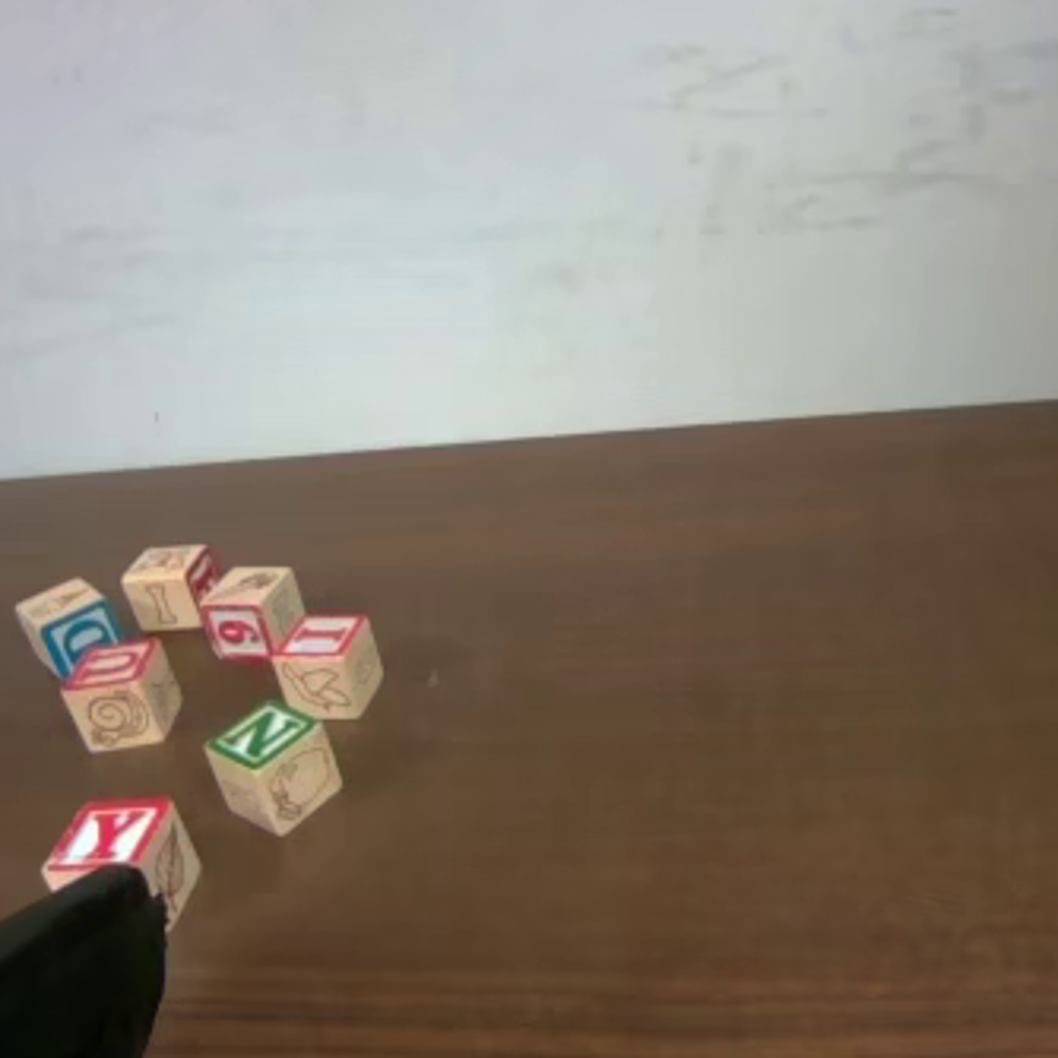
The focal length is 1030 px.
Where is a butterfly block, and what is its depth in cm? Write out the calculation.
Position in the image: (270, 758)
Edge pixels: (229, 800), (325, 732)
Apparent size = √((325 − 229)² + (800 − 732)²) = 118 px
True size ≈ 4.0 cm
Depth = focal length × true size ÷ apparent size = 1030 × 4.0 ÷ 118 = 34.9 cm
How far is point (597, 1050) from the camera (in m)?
0.272
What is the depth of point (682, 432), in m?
0.628
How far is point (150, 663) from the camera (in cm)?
40.6
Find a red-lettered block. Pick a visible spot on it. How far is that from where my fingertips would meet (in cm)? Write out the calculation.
Where the fingertips would meet: pixel (644, 926), depth ≈ 9.5 cm
Red-lettered block: pixel (125, 834), depth ≈ 31.6 cm
Ahead = object depth − fingertip depth = 31.6 − 9.5 = 22.1 cm
Right of the fingertips ≈ -16.1 cm
Down from the fingertips ≈ 5.4 cm
Total distance = √(ahead² + right² + down²) = √(22.1² + (-16.1)² + 5.4²) = 27.9 cm
